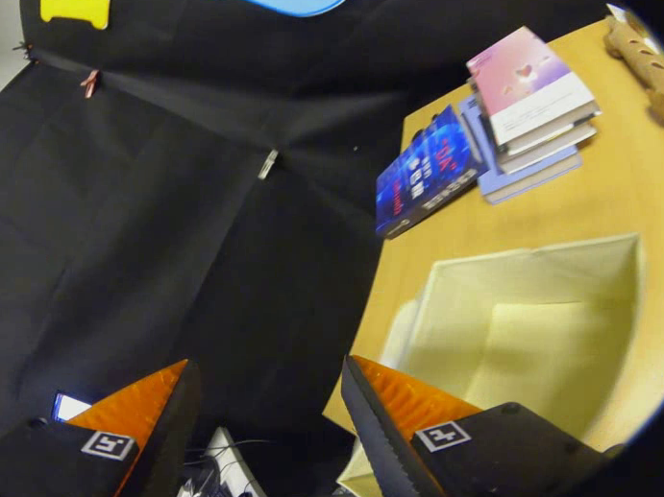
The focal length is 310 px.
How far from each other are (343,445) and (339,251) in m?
0.836

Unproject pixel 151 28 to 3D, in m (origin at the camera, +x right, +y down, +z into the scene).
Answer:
(-0.471, -0.729, 0.569)

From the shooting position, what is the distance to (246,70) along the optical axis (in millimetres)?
751

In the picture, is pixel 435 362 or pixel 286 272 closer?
pixel 435 362

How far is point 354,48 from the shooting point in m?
0.621

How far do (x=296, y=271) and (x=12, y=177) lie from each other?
1062 mm

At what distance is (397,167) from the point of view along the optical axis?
0.656m

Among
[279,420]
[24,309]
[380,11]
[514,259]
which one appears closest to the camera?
[514,259]

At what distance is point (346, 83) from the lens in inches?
30.12

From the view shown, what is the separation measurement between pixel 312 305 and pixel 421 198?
59.2cm

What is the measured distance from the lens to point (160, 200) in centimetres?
84.9

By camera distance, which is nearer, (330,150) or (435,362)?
(435,362)

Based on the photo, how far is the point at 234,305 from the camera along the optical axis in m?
0.893

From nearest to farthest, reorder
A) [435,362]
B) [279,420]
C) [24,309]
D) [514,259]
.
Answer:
[514,259], [435,362], [24,309], [279,420]

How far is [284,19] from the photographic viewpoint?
54.8 centimetres

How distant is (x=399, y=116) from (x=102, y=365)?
1233 millimetres

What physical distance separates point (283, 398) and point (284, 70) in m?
1.136

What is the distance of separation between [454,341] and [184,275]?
30.62 inches

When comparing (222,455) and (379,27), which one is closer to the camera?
(379,27)

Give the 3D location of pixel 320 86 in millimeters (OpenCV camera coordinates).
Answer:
(-12, -529, 796)

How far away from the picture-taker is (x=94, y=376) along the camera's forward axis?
655 mm

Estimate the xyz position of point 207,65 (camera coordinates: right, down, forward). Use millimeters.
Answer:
(-343, -629, 734)

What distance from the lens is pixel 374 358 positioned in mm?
556
